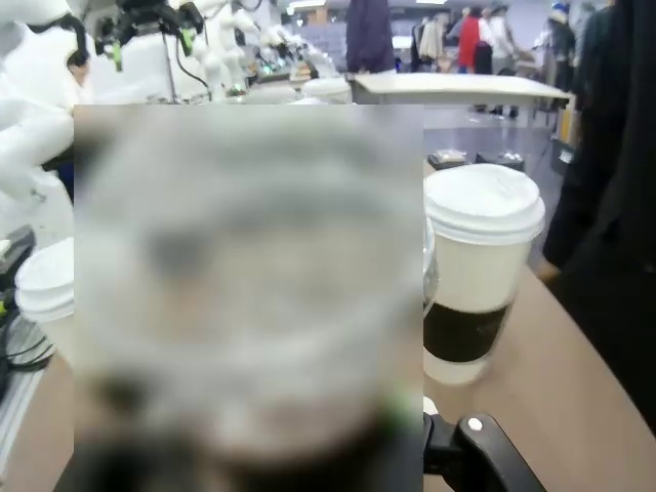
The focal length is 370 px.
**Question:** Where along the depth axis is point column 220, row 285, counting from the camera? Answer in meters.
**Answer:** 0.084 meters

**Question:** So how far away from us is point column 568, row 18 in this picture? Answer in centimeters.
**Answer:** 282.0 centimeters

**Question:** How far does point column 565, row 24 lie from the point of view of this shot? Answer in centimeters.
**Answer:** 282.3 centimeters

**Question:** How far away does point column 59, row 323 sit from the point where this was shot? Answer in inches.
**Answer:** 7.0 inches

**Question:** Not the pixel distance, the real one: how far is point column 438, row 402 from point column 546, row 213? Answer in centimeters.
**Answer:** 239.8 centimeters

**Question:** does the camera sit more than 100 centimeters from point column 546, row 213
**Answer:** yes

